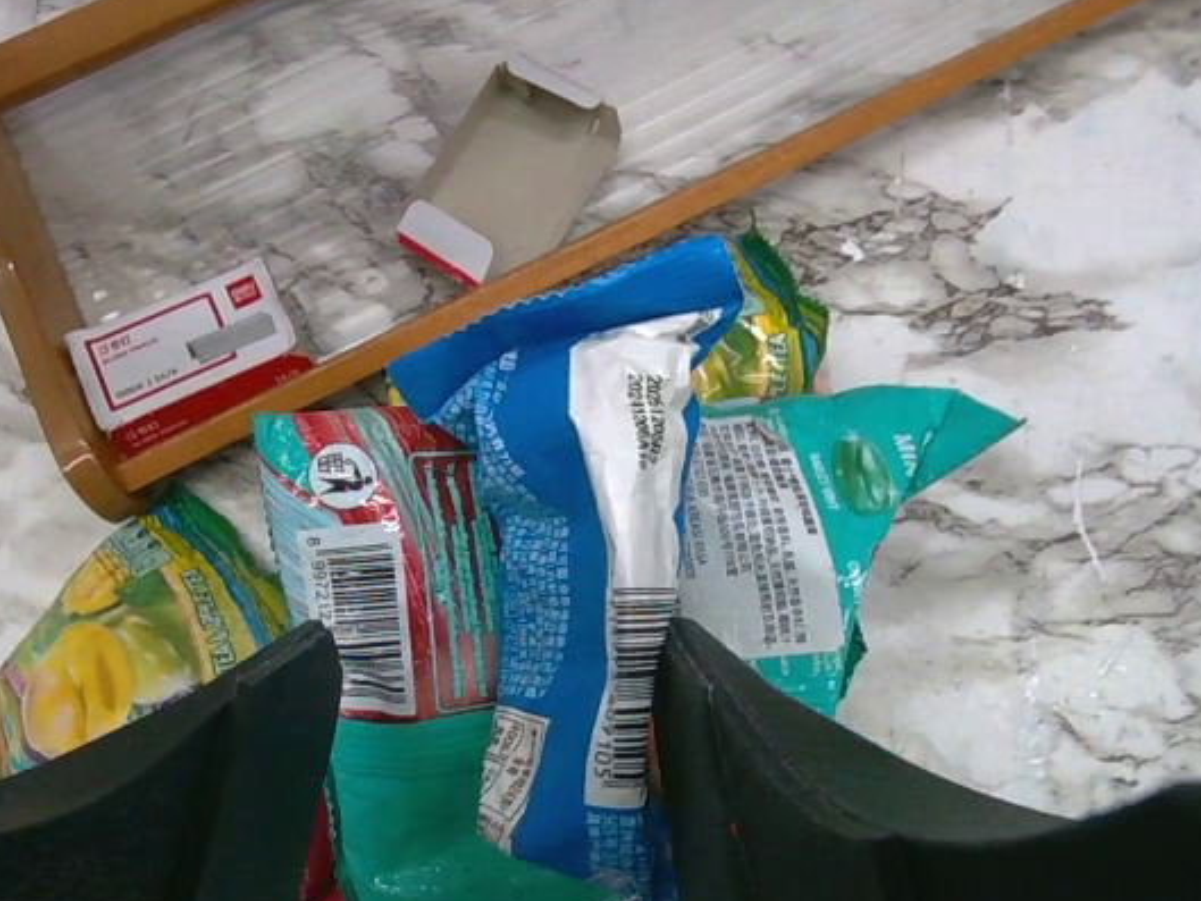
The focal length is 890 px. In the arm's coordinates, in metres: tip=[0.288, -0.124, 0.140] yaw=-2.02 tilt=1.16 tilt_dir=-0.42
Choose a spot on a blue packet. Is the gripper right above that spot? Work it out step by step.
Blue packet: pixel (559, 539)
Where the gripper would land: (491, 637)
Error right in the picture: about 0.012 m
Error up in the picture: about 0.012 m
Picture right, in the arm's axes = (cos(yaw), sin(yaw)) = (cos(-2.02), sin(-2.02)) = (-0.434, -0.901)
Picture up, in the arm's axes = (-sin(yaw), cos(yaw)) = (0.901, -0.434)
Move = error right * picture right + error up * picture up = 0.012 * (-0.434, -0.901) + 0.012 * (0.901, -0.434) = (0.006, -0.016) m
New position = tip + move = (0.288, -0.124) + (0.006, -0.016) = (0.294, -0.140) m
Length of the move = sqrt(0.006^2 + (-0.016)^2) = 0.017 m
Lined up (within 0.02 m)? 0.017 < 0.02, so yes
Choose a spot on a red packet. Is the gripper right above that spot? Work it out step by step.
Red packet: pixel (357, 582)
Where the gripper would land: (491, 637)
Error right in the picture: about -0.025 m
Error up in the picture: about 0.010 m
Picture right, in the arm's axes = (cos(yaw), sin(yaw)) = (cos(-2.02), sin(-2.02)) = (-0.434, -0.901)
Picture up, in the arm's axes = (-sin(yaw), cos(yaw)) = (0.901, -0.434)
Move = error right * picture right + error up * picture up = -0.025 * (-0.434, -0.901) + 0.010 * (0.901, -0.434) = (0.020, 0.018) m
New position = tip + move = (0.288, -0.124) + (0.020, 0.018) = (0.308, -0.106) m
Length of the move = sqrt(0.020^2 + 0.018^2) = 0.027 m
Lined up (within 0.02 m)? 0.027 >= 0.02, so no
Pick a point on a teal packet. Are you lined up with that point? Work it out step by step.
Teal packet: pixel (802, 502)
Where the gripper would land: (491, 637)
Error right in the picture: about 0.056 m
Error up in the picture: about 0.026 m
Picture right, in the arm's axes = (cos(yaw), sin(yaw)) = (cos(-2.02), sin(-2.02)) = (-0.434, -0.901)
Picture up, in the arm's axes = (-sin(yaw), cos(yaw)) = (0.901, -0.434)
Move = error right * picture right + error up * picture up = 0.056 * (-0.434, -0.901) + 0.026 * (0.901, -0.434) = (-0.001, -0.062) m
New position = tip + move = (0.288, -0.124) + (-0.001, -0.062) = (0.287, -0.186) m
Length of the move = sqrt((-0.001)^2 + (-0.062)^2) = 0.062 m
Lined up (within 0.02 m)? 0.062 >= 0.02, so no
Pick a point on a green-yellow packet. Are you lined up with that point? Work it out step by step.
Green-yellow packet: pixel (85, 686)
Where the gripper would land: (491, 637)
Error right in the picture: about -0.114 m
Error up in the picture: about 0.000 m
Picture right, in the arm's axes = (cos(yaw), sin(yaw)) = (cos(-2.02), sin(-2.02)) = (-0.434, -0.901)
Picture up, in the arm's axes = (-sin(yaw), cos(yaw)) = (0.901, -0.434)
Move = error right * picture right + error up * picture up = -0.114 * (-0.434, -0.901) + 0.000 * (0.901, -0.434) = (0.049, 0.103) m
New position = tip + move = (0.288, -0.124) + (0.049, 0.103) = (0.337, -0.021) m
Length of the move = sqrt(0.049^2 + 0.103^2) = 0.114 m
Lined up (within 0.02 m)? 0.114 >= 0.02, so no
